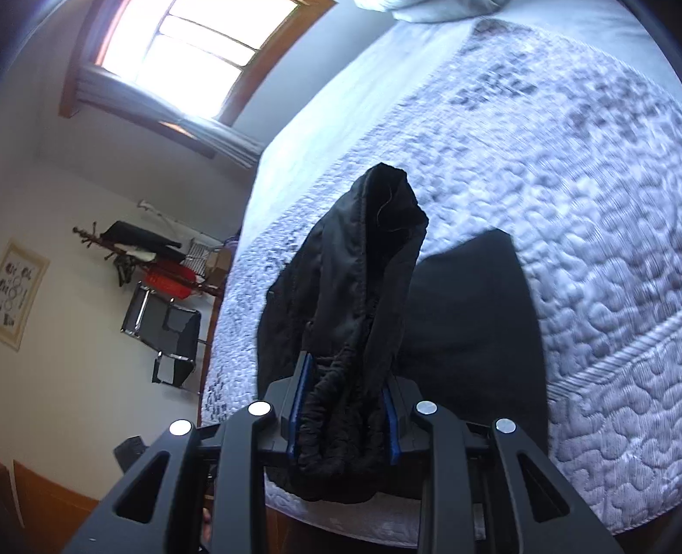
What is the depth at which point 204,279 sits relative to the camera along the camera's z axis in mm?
2305

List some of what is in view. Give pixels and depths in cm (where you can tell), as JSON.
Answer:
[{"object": "black chair", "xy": [169, 337], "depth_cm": 177.6}, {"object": "pants", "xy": [355, 323]}]

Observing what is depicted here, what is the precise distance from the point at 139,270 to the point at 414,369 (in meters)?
2.501

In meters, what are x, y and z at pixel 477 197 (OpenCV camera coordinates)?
(0.154, -0.092, 0.266)

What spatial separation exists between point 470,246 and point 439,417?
163 mm

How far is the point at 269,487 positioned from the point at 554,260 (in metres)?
0.516

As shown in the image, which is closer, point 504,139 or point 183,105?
point 504,139

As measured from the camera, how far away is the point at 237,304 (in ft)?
2.637

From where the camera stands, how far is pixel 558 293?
6.52 inches

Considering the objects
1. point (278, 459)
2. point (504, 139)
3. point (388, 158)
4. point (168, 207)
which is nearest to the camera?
point (278, 459)

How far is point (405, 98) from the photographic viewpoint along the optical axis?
521 mm

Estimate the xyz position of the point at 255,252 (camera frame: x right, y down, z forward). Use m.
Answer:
(-0.290, -0.086, 0.872)

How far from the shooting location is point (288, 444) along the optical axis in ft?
0.217

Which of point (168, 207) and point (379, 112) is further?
point (168, 207)

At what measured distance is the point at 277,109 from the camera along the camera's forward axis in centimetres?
175.4

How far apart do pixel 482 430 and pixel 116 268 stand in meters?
2.552

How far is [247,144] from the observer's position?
1862 millimetres

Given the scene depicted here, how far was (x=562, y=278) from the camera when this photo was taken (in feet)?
0.539
